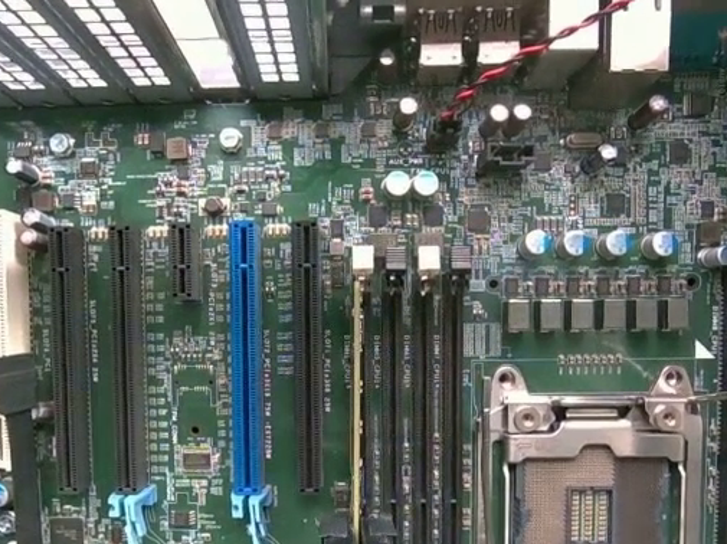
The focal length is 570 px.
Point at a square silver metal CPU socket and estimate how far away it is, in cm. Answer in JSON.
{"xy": [590, 511], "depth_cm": 19.0}
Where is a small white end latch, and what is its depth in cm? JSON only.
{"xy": [362, 259], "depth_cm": 17.2}
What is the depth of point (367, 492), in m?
0.192
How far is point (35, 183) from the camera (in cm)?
19.2
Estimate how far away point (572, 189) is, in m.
0.187
